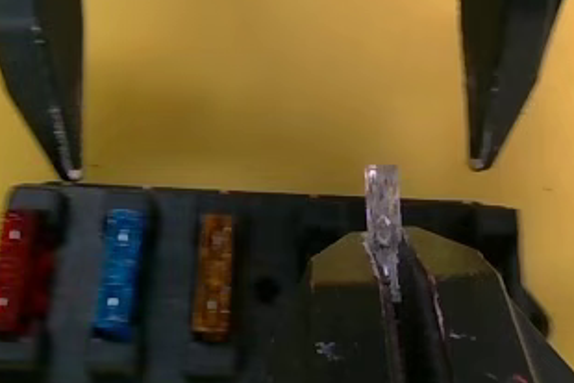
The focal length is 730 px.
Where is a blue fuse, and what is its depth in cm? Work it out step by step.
Pixel: (124, 222)
Opposite edges: (112, 338), (127, 209)
Apparent span = √((127 - 112)² + (338 - 209)²) = 130 px
True span ≈ 2.3 cm
Distance = focal length · true span / apparent span = 730 · 2.3 / 130 = 12.9 cm
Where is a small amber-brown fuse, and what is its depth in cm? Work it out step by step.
Pixel: (215, 245)
Opposite edges: (209, 339), (219, 215)
Apparent span = √((219 - 209)² + (339 - 215)²) = 124 px
True span ≈ 2.2 cm
Distance = focal length · true span / apparent span = 730 · 2.2 / 124 = 13.0 cm
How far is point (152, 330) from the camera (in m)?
0.13
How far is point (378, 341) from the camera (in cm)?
6.8
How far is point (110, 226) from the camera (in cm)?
13.0
